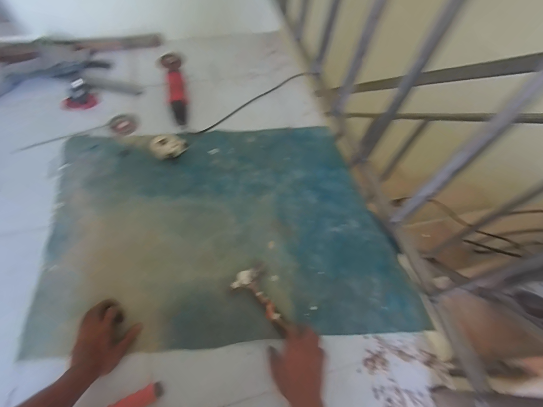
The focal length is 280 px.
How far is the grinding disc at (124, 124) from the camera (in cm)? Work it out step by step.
Edge pixels: (107, 124), (137, 124)
Actual size ~ 9.7 cm
Size in pixels = 137 - 107 = 30 px
Distance = focal length * actual size / size in pixels = 280 * 9.7 / 30 = 90.5 cm
